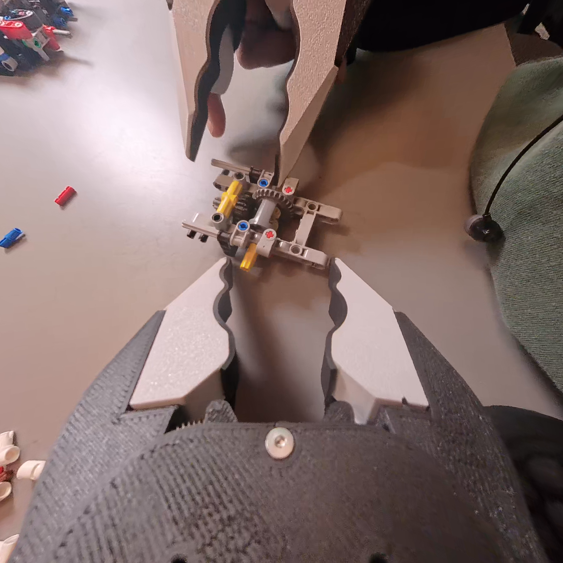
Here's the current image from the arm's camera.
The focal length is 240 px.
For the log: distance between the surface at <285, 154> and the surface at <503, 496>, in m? 0.152 m
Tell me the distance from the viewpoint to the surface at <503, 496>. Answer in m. 0.046 m
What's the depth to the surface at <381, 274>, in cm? 15.3 cm
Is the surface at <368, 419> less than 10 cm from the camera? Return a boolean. true
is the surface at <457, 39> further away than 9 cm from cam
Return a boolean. true
